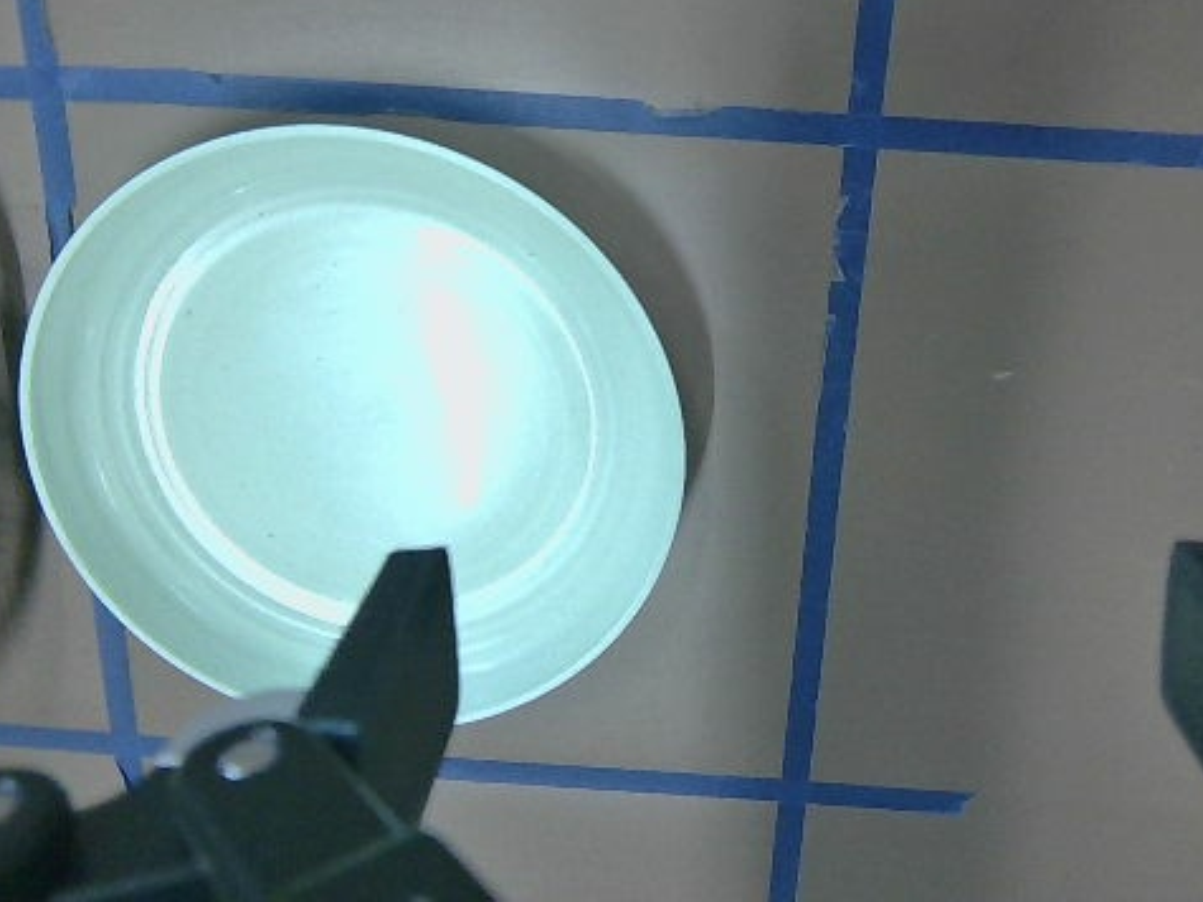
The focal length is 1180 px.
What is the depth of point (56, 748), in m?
0.422
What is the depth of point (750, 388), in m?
0.367
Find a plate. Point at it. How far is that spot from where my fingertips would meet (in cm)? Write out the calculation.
Where the fingertips would meet: at (806, 578), depth ≈ 15.9 cm
Plate: at (322, 350), depth ≈ 36.1 cm
Forward = object depth - fingertip depth = 36.1 - 15.9 = 20.2 cm
Right of the fingertips ≈ -13.3 cm
Down from the fingertips ≈ -2.0 cm
Total distance = √(forward² + right² + down²) = √(20.2² + (-13.3)² + (-2.0)²) = 24.3 cm
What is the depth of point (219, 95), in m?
0.342
